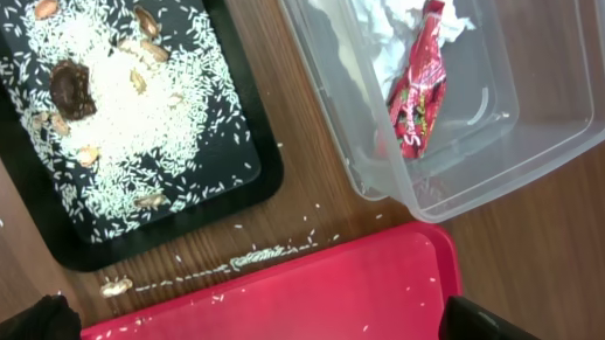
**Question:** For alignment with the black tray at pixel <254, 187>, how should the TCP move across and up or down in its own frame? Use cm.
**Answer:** 0.4 cm left, 8.1 cm down

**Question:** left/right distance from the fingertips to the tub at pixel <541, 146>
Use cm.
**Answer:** 22.3 cm right

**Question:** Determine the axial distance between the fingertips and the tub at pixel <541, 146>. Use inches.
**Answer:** 8.2 in

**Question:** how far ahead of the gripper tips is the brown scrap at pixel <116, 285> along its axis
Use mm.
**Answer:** 186 mm

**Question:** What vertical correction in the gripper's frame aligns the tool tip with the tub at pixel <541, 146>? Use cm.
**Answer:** 3.3 cm down

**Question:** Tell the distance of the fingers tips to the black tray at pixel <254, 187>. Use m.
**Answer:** 0.244 m

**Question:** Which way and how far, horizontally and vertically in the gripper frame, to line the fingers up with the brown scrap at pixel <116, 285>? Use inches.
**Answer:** 4.9 in left, 6.1 in down

